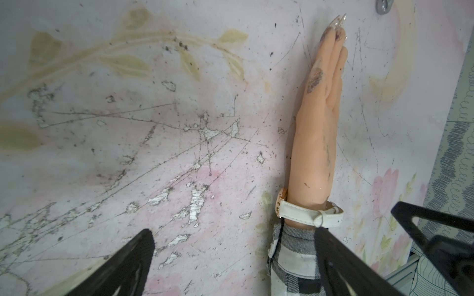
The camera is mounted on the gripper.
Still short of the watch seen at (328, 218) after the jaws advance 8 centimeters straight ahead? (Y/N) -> N.
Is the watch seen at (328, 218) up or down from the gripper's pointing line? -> Down.
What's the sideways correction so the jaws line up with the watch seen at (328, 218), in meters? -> 0.093 meters to the right.
